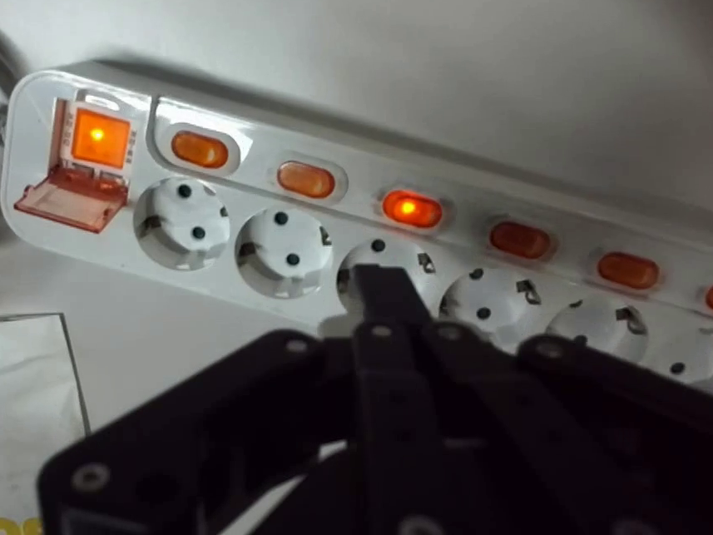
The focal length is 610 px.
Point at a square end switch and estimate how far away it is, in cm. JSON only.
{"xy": [101, 138], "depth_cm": 23.8}
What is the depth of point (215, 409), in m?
0.100
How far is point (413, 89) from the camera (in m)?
0.251
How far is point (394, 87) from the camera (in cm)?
25.2
